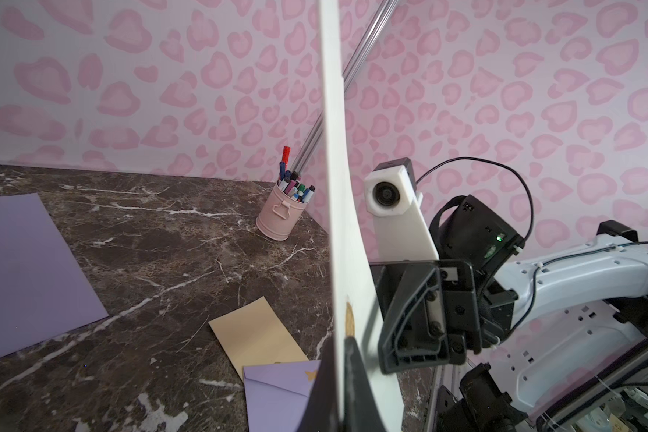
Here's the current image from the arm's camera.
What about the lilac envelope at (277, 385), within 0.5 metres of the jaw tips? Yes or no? yes
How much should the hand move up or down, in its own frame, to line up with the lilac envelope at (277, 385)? 0.270 metres down
